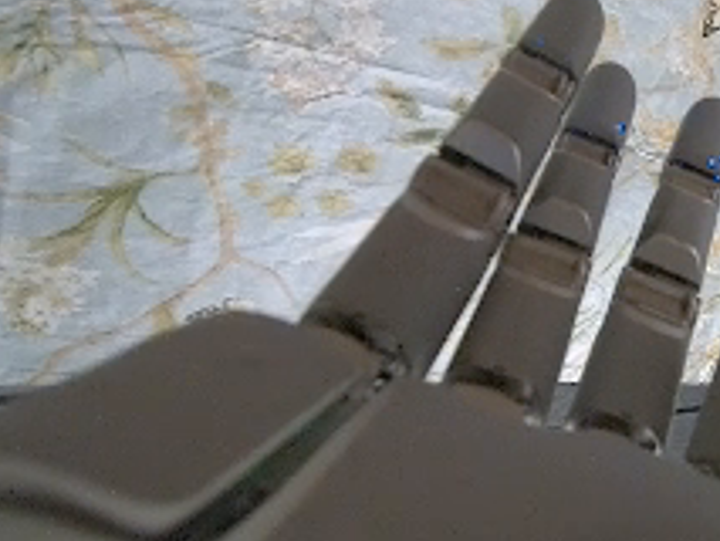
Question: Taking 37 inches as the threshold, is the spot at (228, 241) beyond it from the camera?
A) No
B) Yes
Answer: A

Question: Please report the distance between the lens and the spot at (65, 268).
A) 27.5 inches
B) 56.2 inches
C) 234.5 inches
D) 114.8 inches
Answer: A

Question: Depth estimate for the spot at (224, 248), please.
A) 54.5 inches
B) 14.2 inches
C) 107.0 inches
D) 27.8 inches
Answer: D

